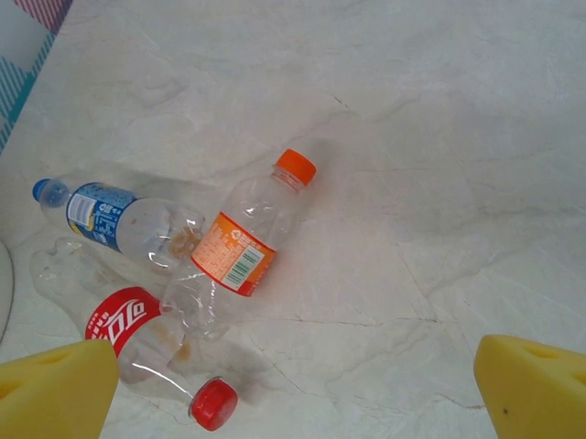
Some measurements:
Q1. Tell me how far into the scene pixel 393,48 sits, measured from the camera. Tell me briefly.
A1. Looks like 315 millimetres.

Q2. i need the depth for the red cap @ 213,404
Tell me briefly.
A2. Maybe 237 millimetres.

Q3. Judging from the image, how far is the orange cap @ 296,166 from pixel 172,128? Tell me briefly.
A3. They're about 195 millimetres apart.

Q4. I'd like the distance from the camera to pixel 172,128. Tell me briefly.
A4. The camera is 398 millimetres from pixel 172,128.

